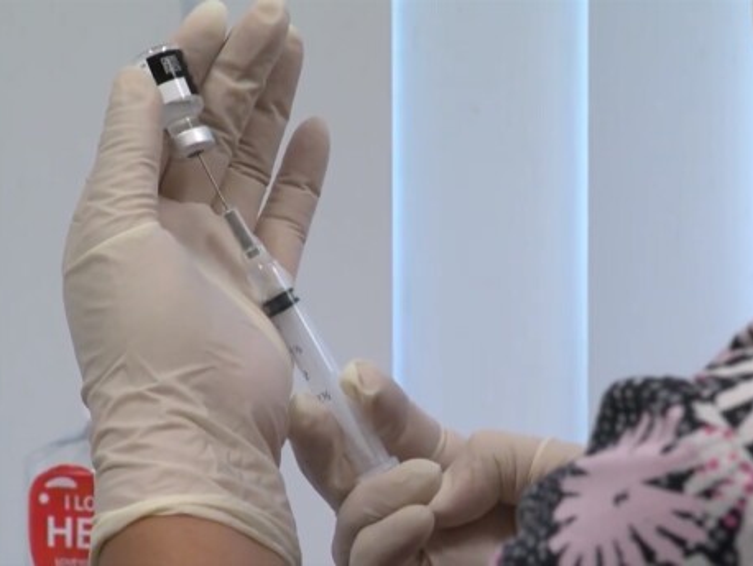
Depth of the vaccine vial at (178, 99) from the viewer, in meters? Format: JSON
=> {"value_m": 0.587}
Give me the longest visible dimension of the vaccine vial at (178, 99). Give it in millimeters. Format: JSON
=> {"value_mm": 35}
